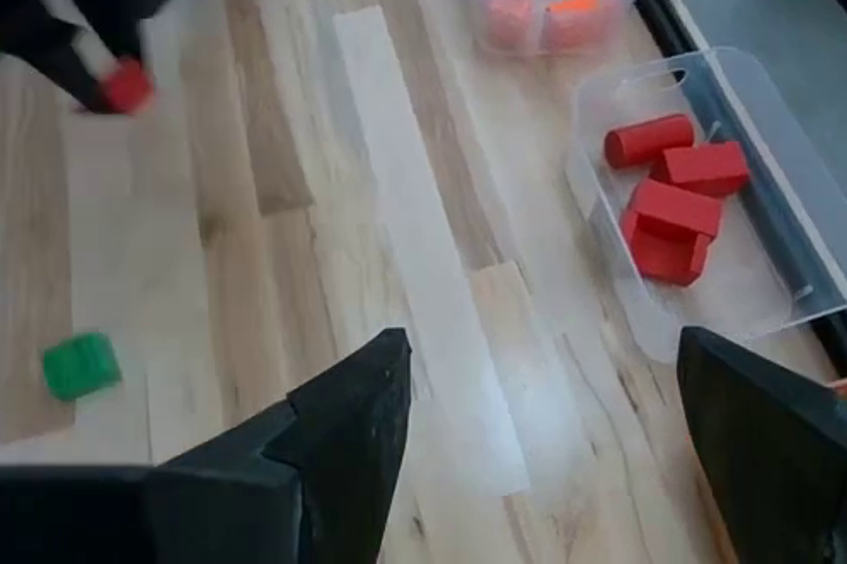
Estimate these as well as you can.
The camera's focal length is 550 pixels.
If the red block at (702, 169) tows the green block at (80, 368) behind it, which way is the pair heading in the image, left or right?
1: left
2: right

2: right

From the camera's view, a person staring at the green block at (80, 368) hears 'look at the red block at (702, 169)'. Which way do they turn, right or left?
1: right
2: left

1: right

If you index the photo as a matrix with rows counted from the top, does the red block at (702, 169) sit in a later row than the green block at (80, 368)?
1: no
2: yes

1: no

